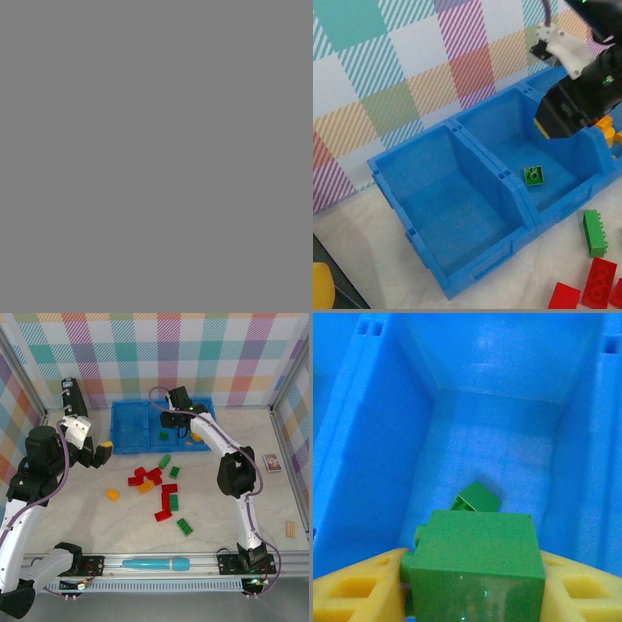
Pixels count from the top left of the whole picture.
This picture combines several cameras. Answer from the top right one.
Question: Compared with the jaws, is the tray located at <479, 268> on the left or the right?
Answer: left

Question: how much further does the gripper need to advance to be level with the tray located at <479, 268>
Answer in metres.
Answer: 0.258

